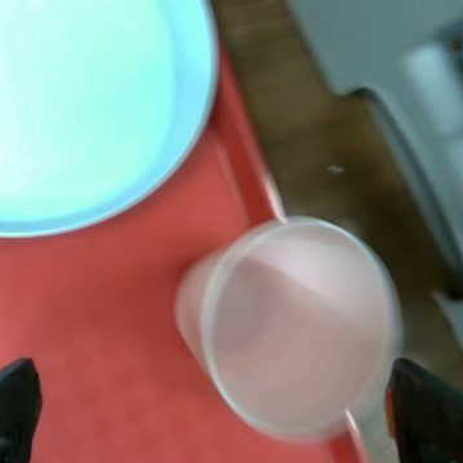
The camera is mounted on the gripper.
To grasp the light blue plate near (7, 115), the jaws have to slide left.
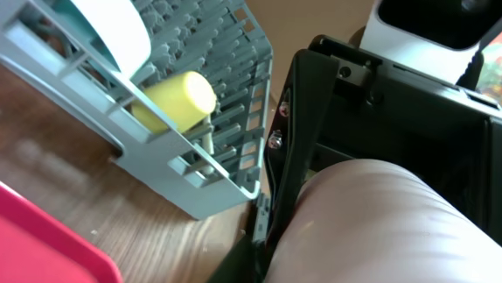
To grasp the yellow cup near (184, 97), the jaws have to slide left.
